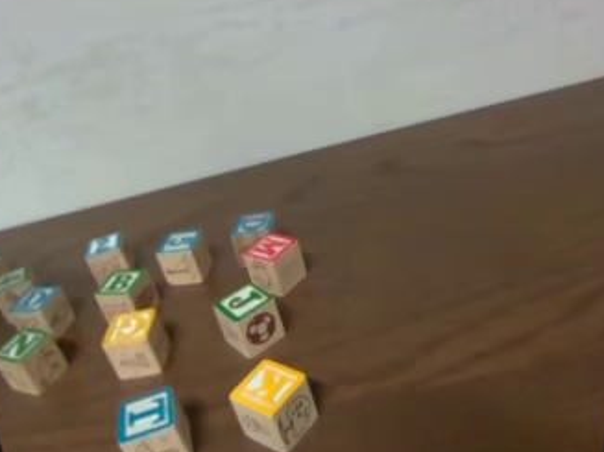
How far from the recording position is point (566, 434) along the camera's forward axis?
0.893ft

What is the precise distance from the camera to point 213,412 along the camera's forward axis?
335 millimetres

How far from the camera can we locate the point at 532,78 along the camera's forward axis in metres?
0.620

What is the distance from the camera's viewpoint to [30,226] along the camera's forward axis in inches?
24.63

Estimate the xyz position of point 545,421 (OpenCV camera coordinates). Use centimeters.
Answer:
(11.5, 9.2, 28.1)

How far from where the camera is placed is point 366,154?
1.928 ft

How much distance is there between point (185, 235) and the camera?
1.507 feet

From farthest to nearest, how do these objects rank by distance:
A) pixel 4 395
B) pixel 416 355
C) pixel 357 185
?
pixel 357 185, pixel 4 395, pixel 416 355

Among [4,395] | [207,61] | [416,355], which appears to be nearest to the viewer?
[416,355]

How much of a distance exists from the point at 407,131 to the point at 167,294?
30.0cm

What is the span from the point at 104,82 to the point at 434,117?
1.092ft

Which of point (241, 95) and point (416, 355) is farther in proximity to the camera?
point (241, 95)

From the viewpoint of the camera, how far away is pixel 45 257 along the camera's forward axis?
55.6 cm

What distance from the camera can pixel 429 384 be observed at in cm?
31.7

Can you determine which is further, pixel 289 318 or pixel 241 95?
pixel 241 95

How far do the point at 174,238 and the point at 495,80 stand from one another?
371 millimetres

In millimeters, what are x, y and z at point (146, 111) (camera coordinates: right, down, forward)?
(-154, -113, 594)

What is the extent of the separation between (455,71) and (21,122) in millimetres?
434

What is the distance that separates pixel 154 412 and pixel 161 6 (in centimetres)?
39.1

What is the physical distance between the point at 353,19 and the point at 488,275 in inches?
12.01

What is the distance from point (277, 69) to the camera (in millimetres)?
588

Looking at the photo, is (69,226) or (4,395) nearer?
(4,395)

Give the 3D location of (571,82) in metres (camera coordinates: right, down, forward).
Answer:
(0.279, -0.149, 0.627)
